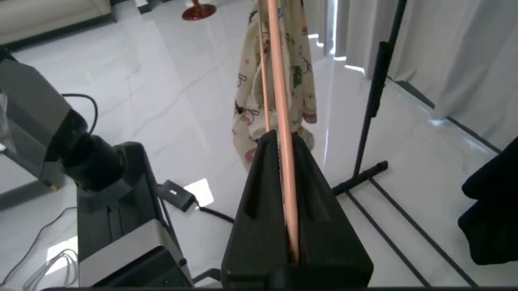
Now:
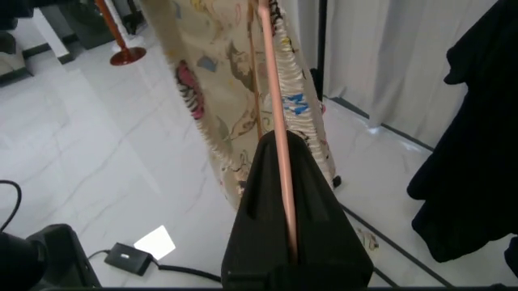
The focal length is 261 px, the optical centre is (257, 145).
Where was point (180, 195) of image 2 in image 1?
[228, 150]
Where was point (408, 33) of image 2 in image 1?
[508, 16]
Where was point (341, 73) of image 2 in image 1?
[413, 55]
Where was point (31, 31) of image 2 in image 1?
out of view
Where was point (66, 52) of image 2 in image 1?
[145, 2]
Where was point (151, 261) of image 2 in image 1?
[194, 202]
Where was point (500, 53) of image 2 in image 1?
out of view
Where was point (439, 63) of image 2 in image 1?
out of view
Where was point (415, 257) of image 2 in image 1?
[450, 256]
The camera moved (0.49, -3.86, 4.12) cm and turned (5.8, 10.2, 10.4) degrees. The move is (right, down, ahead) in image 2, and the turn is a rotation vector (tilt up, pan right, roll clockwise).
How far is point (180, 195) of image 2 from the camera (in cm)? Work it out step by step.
In image 1: (228, 150)
Lens distortion: small
Corrected for the turn = (228, 150) rotated by (-5.8, -10.2, -10.4) degrees = (183, 187)
Parallax in y = 187 - 195 = -8 px, too small to triangulate
Estimated depth ≈ 145.8 cm
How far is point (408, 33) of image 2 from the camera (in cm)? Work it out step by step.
In image 1: (508, 16)
Lens distortion: too large to triangulate
Estimated depth ≈ 122.2 cm
